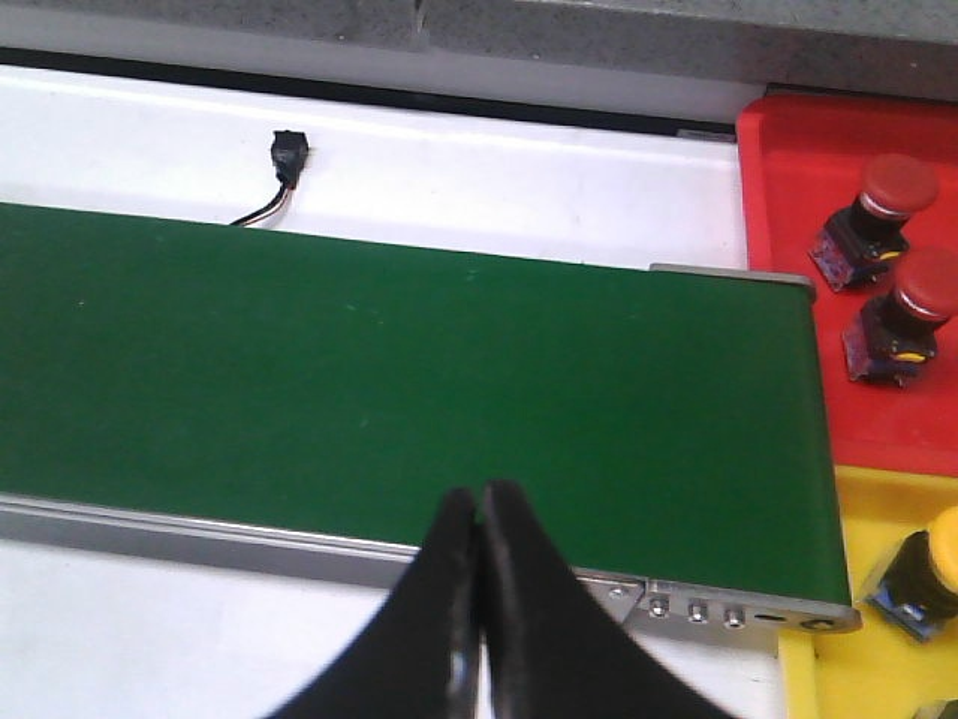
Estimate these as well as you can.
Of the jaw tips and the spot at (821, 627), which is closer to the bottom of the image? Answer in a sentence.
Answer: The spot at (821, 627) is closer to the bottom edge than the jaw tips.
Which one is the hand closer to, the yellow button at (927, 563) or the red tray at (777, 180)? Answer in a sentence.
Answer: Closer one's the yellow button.
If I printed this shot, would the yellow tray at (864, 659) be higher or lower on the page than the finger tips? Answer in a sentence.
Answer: The yellow tray at (864, 659) is lower in the shot.
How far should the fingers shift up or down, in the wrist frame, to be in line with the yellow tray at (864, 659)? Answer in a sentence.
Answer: That's 0.175 m down, gripper frame.
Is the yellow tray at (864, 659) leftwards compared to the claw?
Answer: No.
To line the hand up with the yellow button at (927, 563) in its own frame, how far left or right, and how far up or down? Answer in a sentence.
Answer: Move the gripper 0.178 m right and 0.117 m down.
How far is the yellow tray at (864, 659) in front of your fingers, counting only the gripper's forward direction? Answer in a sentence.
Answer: I'd say 0.162 m.
